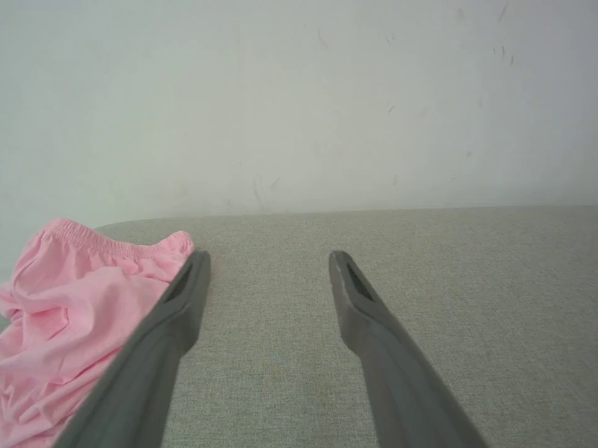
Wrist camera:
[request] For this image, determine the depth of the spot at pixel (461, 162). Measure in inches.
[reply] 22.0 inches
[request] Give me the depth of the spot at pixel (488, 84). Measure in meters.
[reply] 0.481 meters
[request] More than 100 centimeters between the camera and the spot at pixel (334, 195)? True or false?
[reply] false
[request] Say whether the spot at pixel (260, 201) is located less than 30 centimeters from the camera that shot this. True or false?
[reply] false
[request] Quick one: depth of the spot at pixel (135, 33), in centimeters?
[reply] 41.6 centimeters
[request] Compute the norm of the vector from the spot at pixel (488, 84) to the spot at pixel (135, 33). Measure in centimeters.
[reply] 54.1 centimeters
